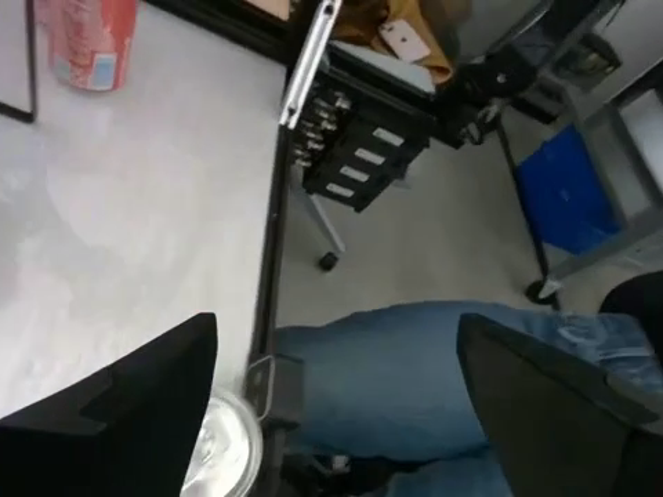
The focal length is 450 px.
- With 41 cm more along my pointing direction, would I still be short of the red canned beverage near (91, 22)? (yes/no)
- no
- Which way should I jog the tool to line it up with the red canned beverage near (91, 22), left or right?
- left
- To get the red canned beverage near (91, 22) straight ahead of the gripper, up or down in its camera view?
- up
